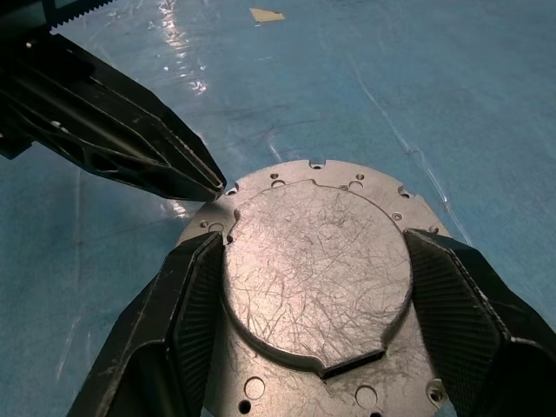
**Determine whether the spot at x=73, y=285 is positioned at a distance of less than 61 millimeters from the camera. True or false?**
false

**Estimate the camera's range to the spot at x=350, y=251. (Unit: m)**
approximately 0.098 meters

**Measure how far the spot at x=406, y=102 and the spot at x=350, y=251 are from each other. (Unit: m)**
approximately 0.142 meters

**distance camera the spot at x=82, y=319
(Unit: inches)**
approximately 5.0 inches

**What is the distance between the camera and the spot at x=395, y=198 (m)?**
approximately 0.115 meters

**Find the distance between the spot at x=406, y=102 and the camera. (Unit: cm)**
approximately 20.4 centimeters

